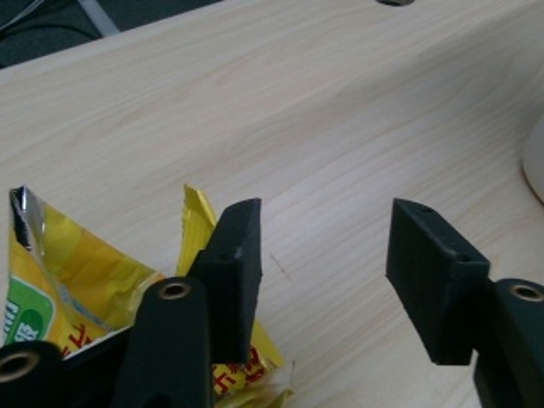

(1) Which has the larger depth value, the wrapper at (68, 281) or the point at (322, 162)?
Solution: point at (322, 162)
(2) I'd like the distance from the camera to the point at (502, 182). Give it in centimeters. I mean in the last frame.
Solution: 24.0
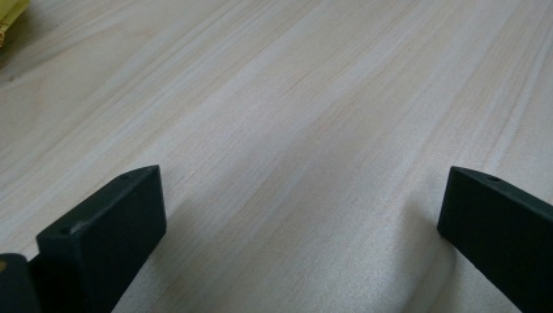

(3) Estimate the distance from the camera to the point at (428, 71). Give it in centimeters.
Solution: 13.1
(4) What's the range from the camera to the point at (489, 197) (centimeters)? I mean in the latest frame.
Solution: 6.8
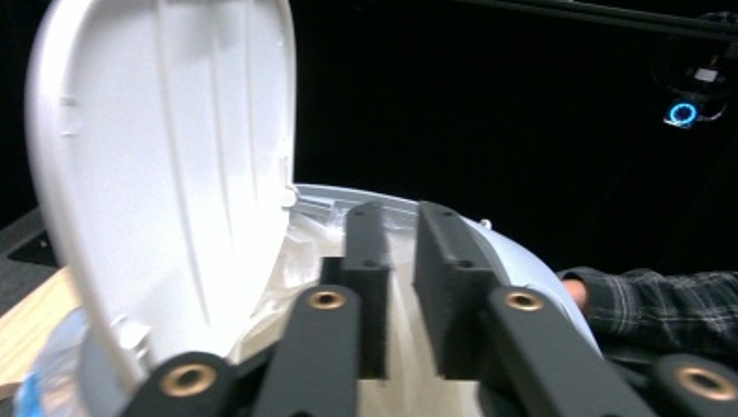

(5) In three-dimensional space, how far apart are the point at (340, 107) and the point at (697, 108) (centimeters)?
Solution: 102.2
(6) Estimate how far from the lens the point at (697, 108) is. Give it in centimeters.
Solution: 113.2
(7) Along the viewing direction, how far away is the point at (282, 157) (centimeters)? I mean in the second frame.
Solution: 11.2
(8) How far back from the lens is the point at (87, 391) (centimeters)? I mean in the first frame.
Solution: 6.2
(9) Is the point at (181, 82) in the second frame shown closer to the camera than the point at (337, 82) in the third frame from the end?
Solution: Yes
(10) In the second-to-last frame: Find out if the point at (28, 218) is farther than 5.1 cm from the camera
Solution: Yes
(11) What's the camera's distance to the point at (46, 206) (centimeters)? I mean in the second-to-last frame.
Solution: 10.3
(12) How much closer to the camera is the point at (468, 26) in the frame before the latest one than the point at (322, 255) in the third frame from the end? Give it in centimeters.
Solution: 6.6
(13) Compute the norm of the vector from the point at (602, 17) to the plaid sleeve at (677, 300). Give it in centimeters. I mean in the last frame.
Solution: 83.6
